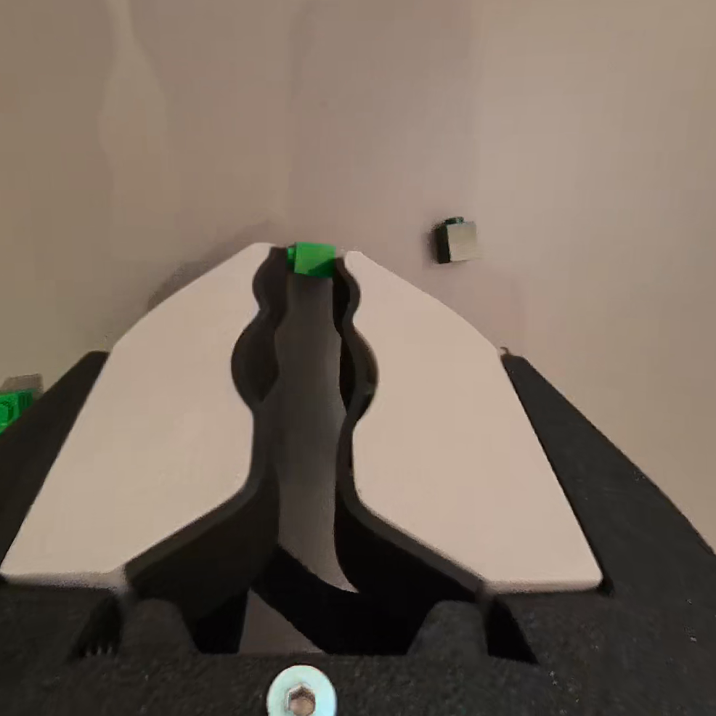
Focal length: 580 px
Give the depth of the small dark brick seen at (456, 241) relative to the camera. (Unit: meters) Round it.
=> Approximately 0.15 m.
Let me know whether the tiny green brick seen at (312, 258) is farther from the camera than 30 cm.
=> No.
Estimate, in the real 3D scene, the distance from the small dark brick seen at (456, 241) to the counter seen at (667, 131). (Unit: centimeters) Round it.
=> Approximately 7 cm.
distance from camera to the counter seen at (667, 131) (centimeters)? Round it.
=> Approximately 17 cm.
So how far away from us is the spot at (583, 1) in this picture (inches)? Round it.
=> Approximately 6 in.
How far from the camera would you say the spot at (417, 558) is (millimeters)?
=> Approximately 69 mm.
